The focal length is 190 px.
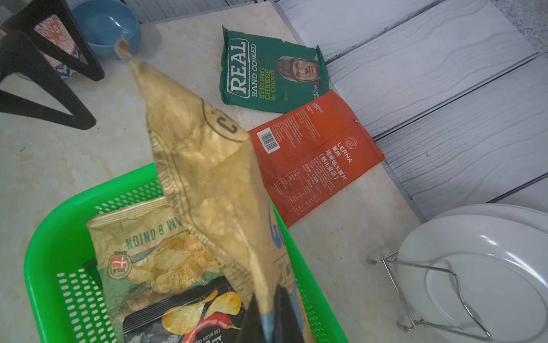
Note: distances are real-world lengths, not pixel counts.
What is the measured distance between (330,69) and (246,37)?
0.22 meters

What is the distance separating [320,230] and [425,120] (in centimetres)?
27.9

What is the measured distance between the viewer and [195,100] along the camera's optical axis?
0.08m

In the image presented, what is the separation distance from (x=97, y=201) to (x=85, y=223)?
0.03 m

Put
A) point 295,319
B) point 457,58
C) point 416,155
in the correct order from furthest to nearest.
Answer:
point 416,155 > point 457,58 > point 295,319

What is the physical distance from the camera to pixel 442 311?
0.28 metres

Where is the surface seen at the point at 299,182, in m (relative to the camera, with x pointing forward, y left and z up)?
(0.386, -0.059, 0.001)

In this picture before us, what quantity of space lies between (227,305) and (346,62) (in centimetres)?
51.3

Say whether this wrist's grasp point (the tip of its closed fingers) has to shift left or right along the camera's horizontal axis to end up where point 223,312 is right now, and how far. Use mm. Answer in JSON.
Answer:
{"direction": "left", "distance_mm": 56}

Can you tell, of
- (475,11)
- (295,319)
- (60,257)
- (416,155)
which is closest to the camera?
(295,319)

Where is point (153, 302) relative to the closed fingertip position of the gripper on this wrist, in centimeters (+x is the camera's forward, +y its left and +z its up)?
(13.8, 14.3, -8.4)

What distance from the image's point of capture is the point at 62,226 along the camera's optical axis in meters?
0.22

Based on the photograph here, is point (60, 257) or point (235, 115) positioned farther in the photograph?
point (235, 115)

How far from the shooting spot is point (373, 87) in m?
0.42

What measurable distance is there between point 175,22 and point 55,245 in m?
0.48

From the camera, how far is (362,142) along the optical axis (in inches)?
16.99

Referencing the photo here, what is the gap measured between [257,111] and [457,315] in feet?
1.49

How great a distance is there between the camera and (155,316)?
0.22 meters

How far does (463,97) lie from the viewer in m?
0.31

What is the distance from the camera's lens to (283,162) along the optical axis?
392 millimetres

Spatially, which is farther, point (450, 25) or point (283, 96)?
point (283, 96)

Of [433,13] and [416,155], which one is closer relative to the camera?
[433,13]

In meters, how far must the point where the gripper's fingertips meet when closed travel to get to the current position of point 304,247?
0.27

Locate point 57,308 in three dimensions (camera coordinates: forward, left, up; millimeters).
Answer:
(196, 218, -120)

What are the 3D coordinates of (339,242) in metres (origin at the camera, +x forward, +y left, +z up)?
(0.368, -0.132, -0.107)

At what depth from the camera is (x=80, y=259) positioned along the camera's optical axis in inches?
9.22

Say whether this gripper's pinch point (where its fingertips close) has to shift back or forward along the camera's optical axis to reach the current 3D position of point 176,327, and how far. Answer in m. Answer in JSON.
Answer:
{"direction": "forward", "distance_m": 0.121}
